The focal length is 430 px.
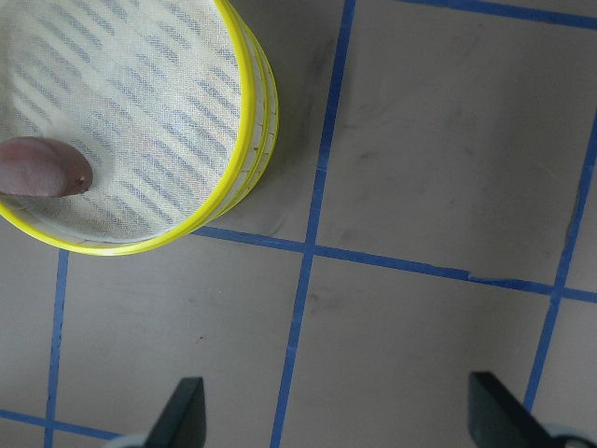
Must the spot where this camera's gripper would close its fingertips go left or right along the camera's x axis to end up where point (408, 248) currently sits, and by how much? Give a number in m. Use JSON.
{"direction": "right", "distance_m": 0.088}

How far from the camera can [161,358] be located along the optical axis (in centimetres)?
44.5

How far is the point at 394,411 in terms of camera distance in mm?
435

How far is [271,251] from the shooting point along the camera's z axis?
0.421m

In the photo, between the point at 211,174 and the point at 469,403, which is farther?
the point at 211,174

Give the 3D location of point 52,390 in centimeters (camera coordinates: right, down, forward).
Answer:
(-27.0, 18.2, 46.0)

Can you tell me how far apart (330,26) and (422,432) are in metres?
0.403

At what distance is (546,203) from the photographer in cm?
39.5

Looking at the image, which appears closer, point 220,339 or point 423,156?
point 423,156

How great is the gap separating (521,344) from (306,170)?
0.877ft

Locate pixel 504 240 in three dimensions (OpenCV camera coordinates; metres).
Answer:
(0.187, 0.018, 0.403)

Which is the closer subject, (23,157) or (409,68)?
(23,157)

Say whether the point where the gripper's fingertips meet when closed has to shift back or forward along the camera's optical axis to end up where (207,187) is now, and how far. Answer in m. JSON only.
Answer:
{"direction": "forward", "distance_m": 0.165}

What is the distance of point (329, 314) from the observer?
0.425m

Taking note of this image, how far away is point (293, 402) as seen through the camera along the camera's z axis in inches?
17.38

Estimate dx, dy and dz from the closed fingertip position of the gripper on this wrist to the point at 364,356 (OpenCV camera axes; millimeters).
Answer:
(49, 74, 269)

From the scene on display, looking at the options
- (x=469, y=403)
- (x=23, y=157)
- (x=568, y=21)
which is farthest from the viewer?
(x=568, y=21)

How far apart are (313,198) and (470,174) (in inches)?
5.75

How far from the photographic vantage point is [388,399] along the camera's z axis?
433 mm

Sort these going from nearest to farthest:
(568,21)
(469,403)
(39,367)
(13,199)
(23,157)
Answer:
(469,403), (23,157), (13,199), (568,21), (39,367)

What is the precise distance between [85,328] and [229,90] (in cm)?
30.0

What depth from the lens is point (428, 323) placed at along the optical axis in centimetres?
41.9

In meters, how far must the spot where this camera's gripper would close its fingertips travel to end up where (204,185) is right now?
0.206

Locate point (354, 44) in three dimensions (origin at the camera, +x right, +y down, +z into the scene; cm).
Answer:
(4.6, -15.9, 38.7)

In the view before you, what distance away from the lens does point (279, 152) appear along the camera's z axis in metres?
0.406

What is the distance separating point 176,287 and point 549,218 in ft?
1.190

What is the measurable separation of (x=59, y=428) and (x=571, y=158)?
587mm
